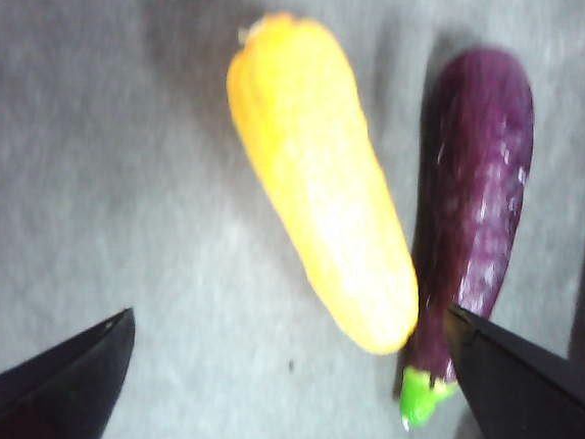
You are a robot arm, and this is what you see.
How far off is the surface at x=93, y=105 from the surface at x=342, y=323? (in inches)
Looks like 4.8 inches.
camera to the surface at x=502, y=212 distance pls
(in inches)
The surface at x=502, y=212 sits about 7.7 inches away.
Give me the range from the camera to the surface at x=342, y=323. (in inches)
I'd estimate 7.2 inches.
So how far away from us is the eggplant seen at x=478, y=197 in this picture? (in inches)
7.6 inches or so.
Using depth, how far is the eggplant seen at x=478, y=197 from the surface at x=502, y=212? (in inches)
roughly 0.5 inches
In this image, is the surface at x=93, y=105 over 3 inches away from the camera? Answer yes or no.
yes
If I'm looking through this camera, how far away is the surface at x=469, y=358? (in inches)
Roughly 4.7 inches from the viewpoint.
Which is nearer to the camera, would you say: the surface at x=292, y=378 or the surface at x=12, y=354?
Going with the surface at x=12, y=354.
